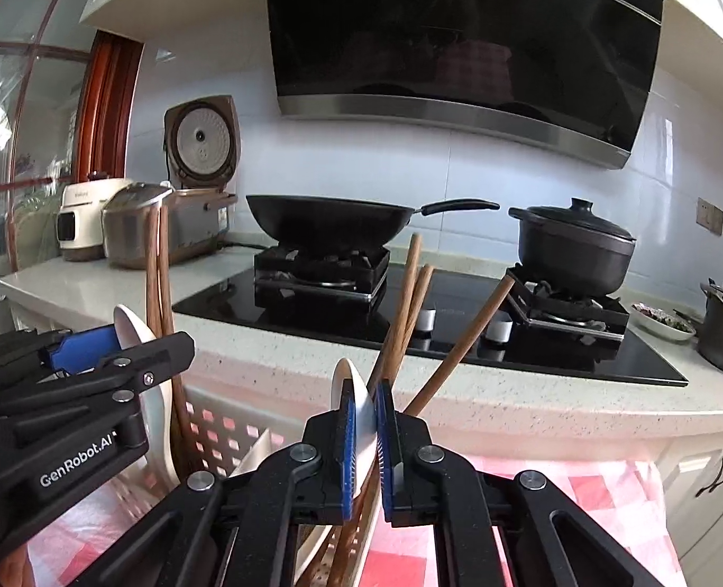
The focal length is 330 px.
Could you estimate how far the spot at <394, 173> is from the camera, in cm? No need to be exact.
Around 81cm
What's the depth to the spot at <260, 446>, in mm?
Around 158mm
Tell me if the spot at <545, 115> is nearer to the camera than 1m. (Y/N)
Y
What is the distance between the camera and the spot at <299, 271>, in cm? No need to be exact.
Around 54cm
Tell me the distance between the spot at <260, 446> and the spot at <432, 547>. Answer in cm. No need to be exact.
Around 19cm
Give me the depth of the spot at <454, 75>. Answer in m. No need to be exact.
Around 0.58m
